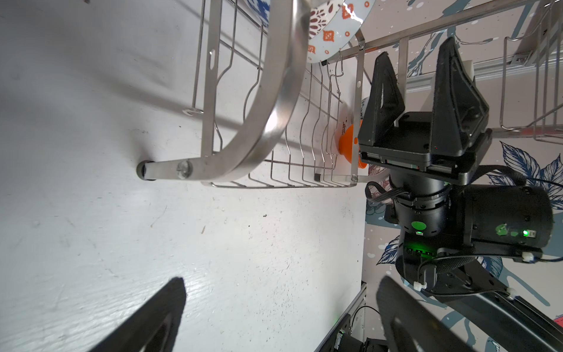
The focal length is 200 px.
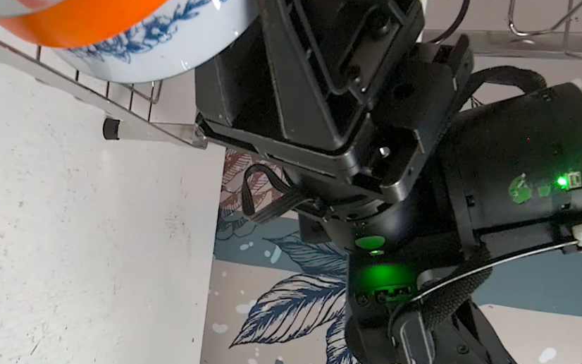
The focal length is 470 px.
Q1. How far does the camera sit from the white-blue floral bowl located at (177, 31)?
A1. Roughly 135 mm

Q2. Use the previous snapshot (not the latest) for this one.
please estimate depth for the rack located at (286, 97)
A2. Roughly 75 mm

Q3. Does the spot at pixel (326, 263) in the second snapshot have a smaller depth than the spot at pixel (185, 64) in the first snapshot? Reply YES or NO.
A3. NO

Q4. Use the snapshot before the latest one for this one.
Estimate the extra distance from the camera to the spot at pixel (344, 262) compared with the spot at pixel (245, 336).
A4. Roughly 310 mm

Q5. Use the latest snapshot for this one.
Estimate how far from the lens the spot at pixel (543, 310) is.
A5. Roughly 808 mm

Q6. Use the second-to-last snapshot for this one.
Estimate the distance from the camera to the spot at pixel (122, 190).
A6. Roughly 156 mm

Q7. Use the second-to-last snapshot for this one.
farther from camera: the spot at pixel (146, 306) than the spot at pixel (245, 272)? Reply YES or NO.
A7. NO

